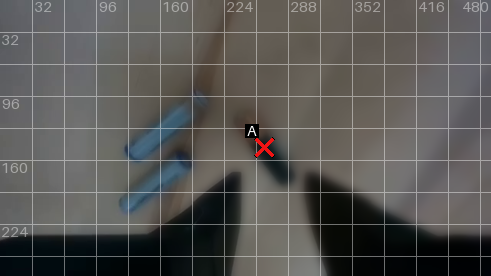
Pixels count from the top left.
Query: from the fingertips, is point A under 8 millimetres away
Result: no
